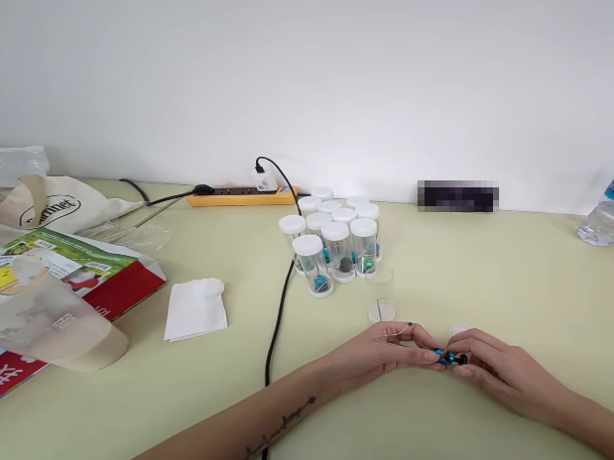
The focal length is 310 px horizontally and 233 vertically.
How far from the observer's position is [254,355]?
0.404 m

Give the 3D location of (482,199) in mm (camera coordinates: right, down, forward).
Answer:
(345, -80, 556)

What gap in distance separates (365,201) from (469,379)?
0.315 metres

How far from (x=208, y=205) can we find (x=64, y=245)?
251 millimetres

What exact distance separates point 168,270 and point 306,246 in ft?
0.948

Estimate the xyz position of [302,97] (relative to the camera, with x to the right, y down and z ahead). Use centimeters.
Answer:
(-0.6, -45.9, 84.3)

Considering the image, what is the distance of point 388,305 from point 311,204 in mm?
218

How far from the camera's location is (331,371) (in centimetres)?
32.0

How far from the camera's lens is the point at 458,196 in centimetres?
58.6

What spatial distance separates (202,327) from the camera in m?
0.450

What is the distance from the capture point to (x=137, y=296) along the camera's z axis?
0.527 metres

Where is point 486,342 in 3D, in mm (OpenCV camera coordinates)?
(185, 158, 293)

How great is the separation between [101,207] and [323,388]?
60.7 cm

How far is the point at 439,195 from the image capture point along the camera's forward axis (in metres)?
0.616

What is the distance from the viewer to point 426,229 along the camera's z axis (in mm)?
565

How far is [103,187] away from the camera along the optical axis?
2.872 feet

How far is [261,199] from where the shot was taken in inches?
27.98
